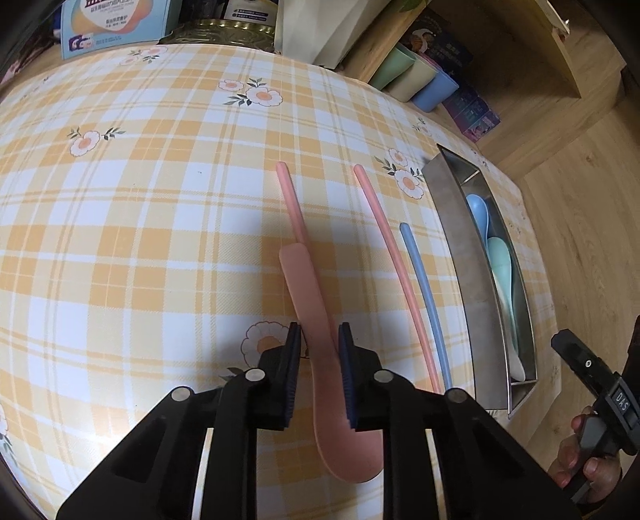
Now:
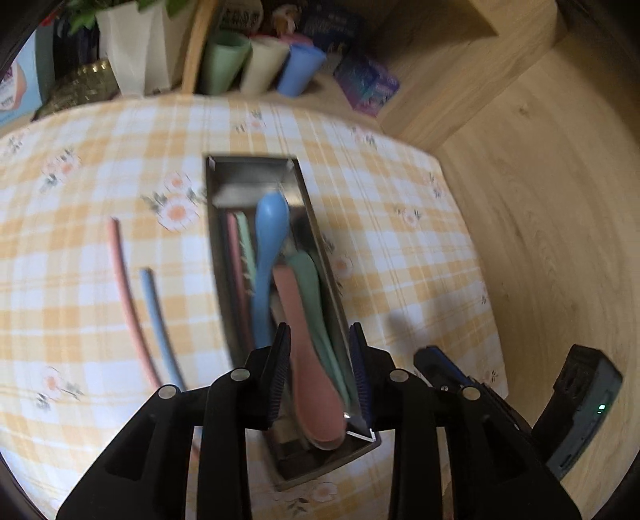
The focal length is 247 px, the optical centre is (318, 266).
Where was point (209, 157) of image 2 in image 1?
[441, 147]
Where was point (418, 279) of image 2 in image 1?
[525, 278]
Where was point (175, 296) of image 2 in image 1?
[427, 255]
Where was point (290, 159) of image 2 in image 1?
[477, 168]
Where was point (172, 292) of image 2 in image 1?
[424, 250]
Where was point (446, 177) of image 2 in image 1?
[525, 204]
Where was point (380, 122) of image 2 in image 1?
[479, 148]
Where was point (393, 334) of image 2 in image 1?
hidden
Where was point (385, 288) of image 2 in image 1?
hidden
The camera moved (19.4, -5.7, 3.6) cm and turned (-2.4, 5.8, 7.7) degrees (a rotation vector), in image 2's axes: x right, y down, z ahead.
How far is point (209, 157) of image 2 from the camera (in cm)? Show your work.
Match in image 1: (441, 147)
Lens distortion: too large to triangulate
Estimated depth: about 19.5 cm
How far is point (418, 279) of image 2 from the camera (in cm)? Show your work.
Match in image 1: (525, 278)
Lens distortion: too large to triangulate
Estimated depth: about 31.7 cm
